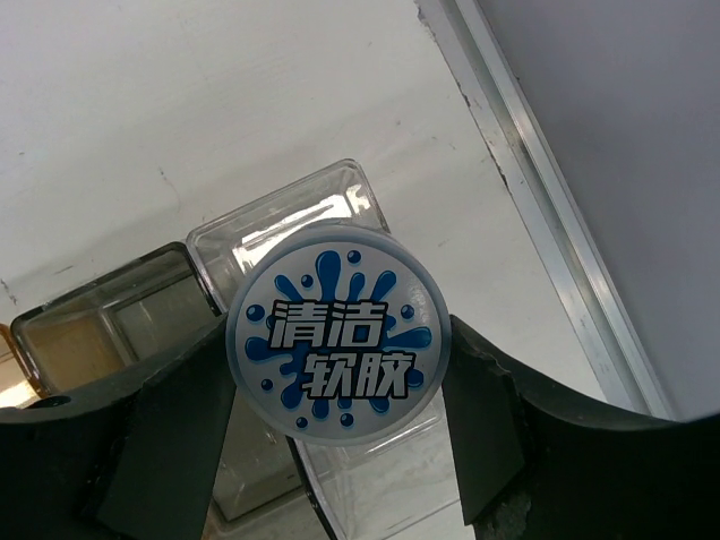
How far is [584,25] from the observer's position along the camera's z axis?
23.1 centimetres

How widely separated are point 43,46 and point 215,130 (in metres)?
0.098

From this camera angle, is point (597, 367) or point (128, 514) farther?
point (597, 367)

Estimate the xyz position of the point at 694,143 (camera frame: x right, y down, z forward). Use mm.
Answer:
(159, -60, 208)

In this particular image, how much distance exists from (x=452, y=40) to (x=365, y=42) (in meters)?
0.053

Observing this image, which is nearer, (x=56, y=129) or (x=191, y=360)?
(x=191, y=360)

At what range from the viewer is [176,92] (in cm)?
24.2

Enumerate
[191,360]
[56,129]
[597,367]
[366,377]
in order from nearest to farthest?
[191,360] → [366,377] → [56,129] → [597,367]

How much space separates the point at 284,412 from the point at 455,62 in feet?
0.746

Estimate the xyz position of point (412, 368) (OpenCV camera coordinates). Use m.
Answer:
(0.014, 0.026, 0.117)

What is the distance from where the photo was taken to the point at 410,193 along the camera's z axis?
0.840 ft

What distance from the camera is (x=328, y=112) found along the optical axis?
250 millimetres

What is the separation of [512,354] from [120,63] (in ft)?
0.903

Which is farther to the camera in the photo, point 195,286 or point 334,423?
point 195,286

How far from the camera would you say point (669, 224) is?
0.804 feet

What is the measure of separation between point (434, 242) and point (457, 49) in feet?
0.377

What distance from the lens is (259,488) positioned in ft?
0.829

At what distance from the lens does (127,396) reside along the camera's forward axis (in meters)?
0.067

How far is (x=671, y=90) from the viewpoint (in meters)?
0.206

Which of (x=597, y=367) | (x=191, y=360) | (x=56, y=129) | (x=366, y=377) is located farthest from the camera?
(x=597, y=367)

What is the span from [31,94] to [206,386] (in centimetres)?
23.9

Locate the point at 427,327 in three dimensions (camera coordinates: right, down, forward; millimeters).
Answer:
(18, 15, 117)

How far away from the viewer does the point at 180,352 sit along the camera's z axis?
9.7 centimetres
